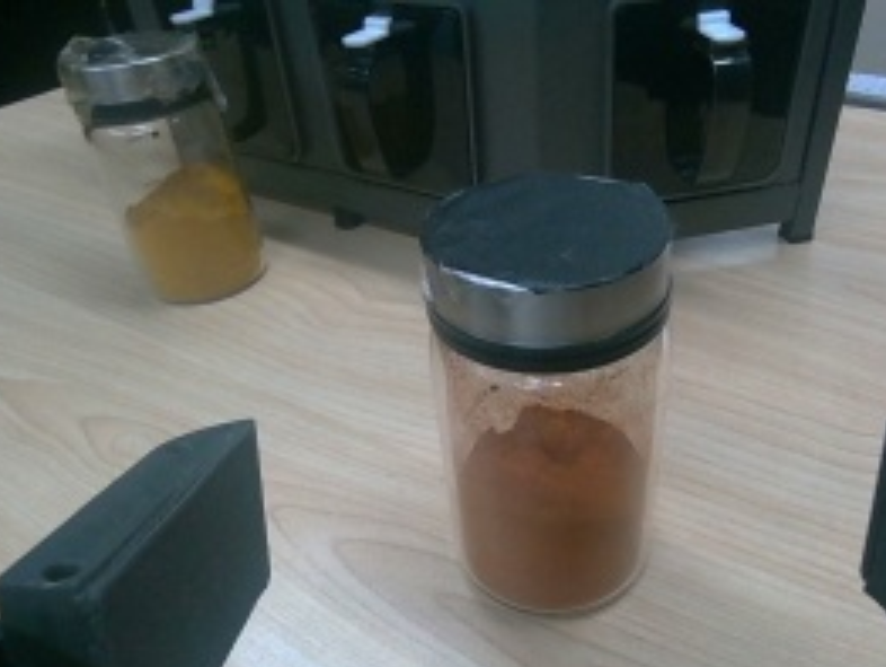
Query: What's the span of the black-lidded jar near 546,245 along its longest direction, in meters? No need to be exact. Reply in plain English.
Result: The estimated length of the black-lidded jar near 546,245 is 0.12 m.
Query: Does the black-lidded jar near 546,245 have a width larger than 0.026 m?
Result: Yes.
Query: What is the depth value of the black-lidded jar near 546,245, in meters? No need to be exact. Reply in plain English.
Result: In this image, the depth of the black-lidded jar near 546,245 is roughly 0.17 m.
